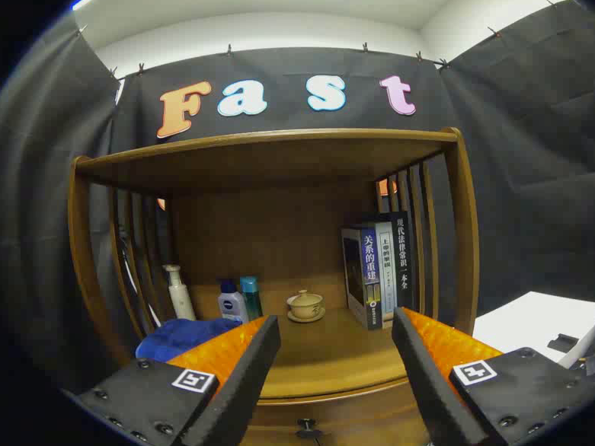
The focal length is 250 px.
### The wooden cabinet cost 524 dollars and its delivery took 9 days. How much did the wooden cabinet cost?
524 dollars.

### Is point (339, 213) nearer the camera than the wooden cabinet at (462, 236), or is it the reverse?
The wooden cabinet at (462, 236) is in front.

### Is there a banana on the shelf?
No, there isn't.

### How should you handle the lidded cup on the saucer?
Grip it gently and keep it level so the loose lid doesn't slide off.

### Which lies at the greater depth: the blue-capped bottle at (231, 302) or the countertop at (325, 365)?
The blue-capped bottle, by depth.

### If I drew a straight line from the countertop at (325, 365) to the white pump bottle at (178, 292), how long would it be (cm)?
My estimate is 38.1 centimeters.

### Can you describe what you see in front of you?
I see a wooden shelf unit holding bottles, a blue cloth, a lidded cup on a saucer and some upright books, with black fabric and colourful letters behind it.

